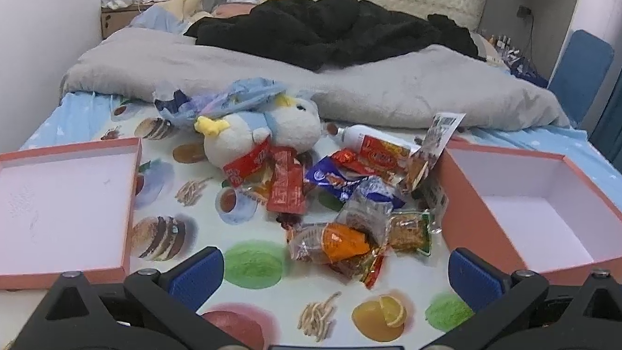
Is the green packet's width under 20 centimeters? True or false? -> True
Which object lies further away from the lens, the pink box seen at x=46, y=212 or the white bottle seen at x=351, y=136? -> The white bottle
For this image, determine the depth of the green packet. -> Approx. 55.0 centimeters
